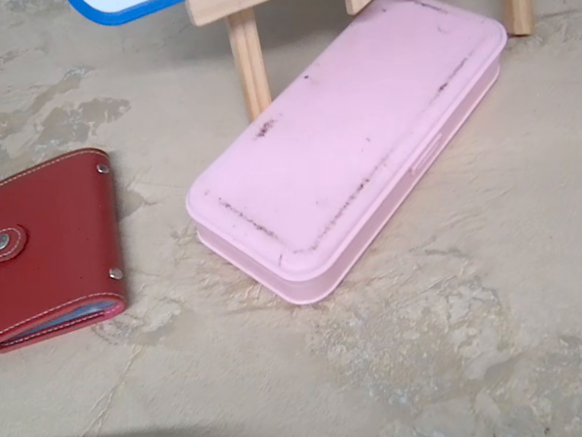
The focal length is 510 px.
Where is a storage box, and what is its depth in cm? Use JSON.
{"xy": [292, 202], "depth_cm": 25.1}
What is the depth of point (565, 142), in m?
0.290
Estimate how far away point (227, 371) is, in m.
0.244
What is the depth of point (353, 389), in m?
0.232
